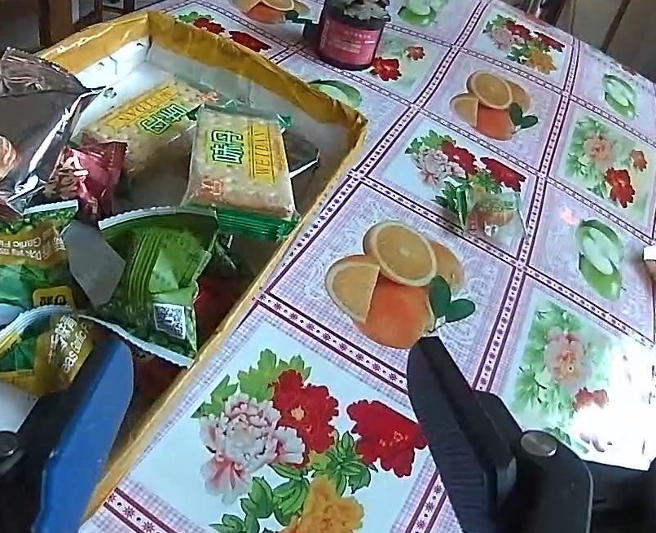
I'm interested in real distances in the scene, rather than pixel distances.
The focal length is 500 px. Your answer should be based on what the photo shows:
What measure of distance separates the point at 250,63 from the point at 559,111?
294 millimetres

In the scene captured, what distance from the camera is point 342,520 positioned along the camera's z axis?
184 millimetres

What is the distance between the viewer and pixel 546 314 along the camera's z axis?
0.284 metres

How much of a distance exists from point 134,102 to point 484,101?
306mm

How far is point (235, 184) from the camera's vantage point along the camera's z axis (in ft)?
0.684

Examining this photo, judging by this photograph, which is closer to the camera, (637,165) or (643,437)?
(643,437)

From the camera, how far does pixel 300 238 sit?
10.88 inches

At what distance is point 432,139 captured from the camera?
0.372m

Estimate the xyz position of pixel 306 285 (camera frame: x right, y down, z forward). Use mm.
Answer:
(-11, 10, 255)

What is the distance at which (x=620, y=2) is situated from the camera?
66.19 inches

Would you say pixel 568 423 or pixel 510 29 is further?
pixel 510 29

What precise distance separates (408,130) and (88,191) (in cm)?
24.1

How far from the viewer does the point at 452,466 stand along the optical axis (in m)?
0.089

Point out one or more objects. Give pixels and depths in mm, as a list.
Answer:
- box [259, 69]: 315 mm
- dark red jar [353, 28]: 384 mm

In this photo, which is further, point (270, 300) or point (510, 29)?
point (510, 29)

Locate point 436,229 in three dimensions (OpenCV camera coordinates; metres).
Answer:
(0.068, -0.022, 0.308)

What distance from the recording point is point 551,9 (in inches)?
71.31

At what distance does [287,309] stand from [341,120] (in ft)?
0.434
